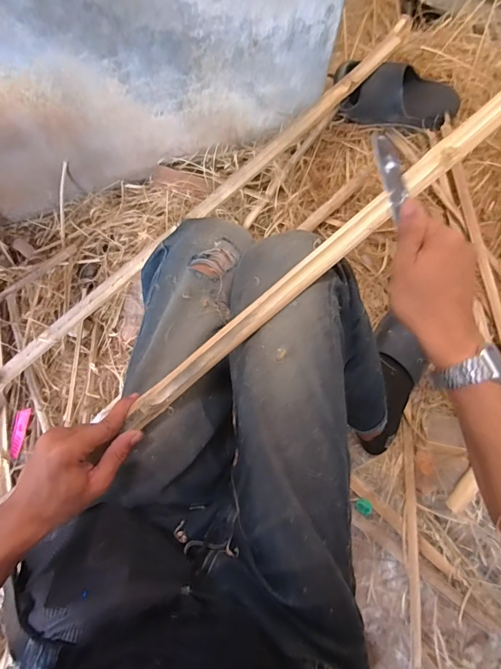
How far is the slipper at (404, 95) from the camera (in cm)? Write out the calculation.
Opposite edges: (333, 82), (455, 91)
Actual size parallel to the image plane ≈ 26.5 cm
Apparent size = √((455 - 333)² + (91 - 82)²) = 122 px
Focal length ≈ 400 px
Depth = focal length × actual size / apparent size = 400 × 26.5 / 122 = 86.9 cm
